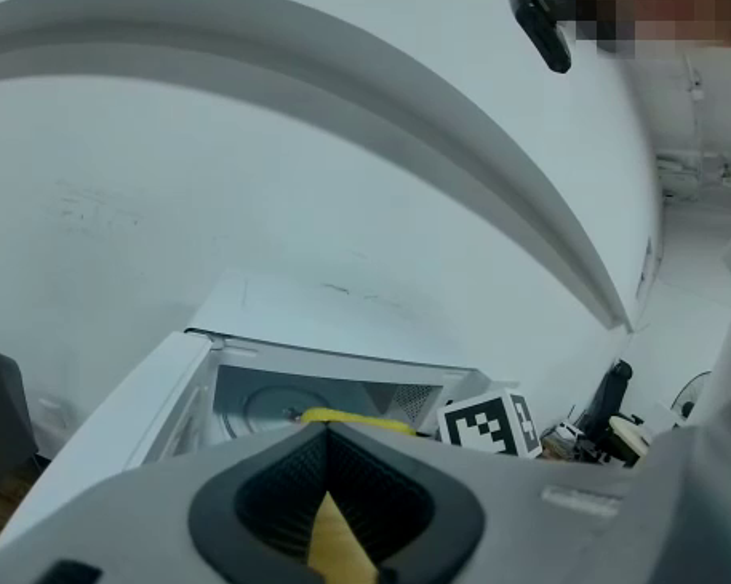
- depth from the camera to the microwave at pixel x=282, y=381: 0.45 m
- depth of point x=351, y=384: 0.51 m
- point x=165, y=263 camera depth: 0.41 m
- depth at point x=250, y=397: 0.37 m
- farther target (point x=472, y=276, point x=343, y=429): point x=472, y=276
